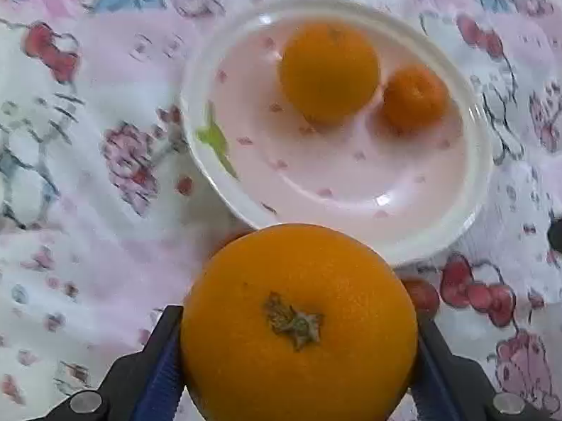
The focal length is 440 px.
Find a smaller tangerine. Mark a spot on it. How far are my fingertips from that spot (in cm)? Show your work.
Where the fingertips would meet: pixel (295, 320), depth ≈ 13.1 cm
Smaller tangerine: pixel (417, 98), depth ≈ 26.6 cm
Forward = object depth − fingertip depth = 26.6 − 13.1 = 13.5 cm
Right of the fingertips ≈ 7.8 cm
Down from the fingertips ≈ -10.4 cm
Straight-line distance = √(forward² + right² + down²) = √(13.5² + 7.8² + (-10.4)²) = 18.7 cm
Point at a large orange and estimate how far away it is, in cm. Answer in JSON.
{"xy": [299, 322], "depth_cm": 8.7}
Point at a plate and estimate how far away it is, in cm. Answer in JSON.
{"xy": [405, 195], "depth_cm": 27.0}
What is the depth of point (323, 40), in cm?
24.3
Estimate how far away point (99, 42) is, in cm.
24.4
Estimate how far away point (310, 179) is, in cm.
26.2
